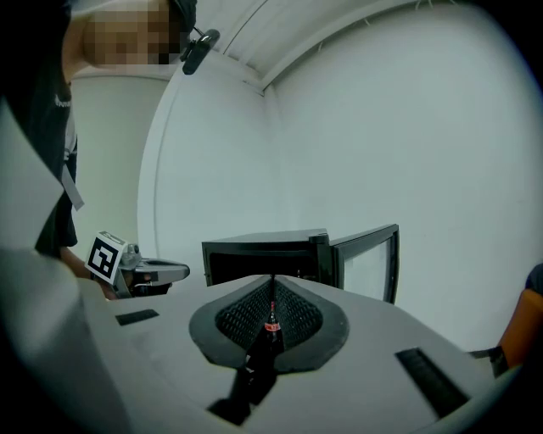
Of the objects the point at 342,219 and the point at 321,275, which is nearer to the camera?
the point at 321,275

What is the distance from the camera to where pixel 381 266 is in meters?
0.345

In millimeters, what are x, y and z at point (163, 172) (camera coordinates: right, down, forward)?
(-648, -251, 602)

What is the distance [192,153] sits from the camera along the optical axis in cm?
72.3

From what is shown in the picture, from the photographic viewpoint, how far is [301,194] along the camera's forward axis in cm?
100.0

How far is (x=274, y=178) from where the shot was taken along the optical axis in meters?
1.171

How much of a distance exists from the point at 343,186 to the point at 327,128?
46.6 cm

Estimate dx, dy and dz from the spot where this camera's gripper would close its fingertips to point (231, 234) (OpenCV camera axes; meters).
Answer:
(-0.280, 0.083, 0.748)

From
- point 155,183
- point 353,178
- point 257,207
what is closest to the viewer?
point 155,183

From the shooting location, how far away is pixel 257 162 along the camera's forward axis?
1081mm

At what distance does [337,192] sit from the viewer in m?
0.815

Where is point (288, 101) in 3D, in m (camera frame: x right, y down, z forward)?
(0.154, -1.147, 1.038)

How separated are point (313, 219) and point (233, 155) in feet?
2.597

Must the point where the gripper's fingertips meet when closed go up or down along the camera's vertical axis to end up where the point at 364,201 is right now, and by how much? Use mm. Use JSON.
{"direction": "up", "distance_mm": 136}

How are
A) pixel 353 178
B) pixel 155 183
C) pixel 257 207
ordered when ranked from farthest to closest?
pixel 257 207, pixel 353 178, pixel 155 183

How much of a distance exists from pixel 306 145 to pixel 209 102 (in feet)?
2.972

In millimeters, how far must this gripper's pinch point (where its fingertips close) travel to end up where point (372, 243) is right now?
301

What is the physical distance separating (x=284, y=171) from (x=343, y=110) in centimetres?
67.6

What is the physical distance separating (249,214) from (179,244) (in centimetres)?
52.0

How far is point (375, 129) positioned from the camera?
0.583 metres

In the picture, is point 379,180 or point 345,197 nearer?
point 379,180

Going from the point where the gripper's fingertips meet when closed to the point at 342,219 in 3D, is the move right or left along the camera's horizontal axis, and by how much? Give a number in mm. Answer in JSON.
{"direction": "right", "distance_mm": 474}

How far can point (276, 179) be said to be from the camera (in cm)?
115.9

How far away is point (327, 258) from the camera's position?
205mm

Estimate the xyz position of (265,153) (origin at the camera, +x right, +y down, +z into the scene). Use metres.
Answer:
(-0.073, -0.593, 1.158)

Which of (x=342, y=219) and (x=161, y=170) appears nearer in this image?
(x=161, y=170)

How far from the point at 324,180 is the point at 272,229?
0.577 m
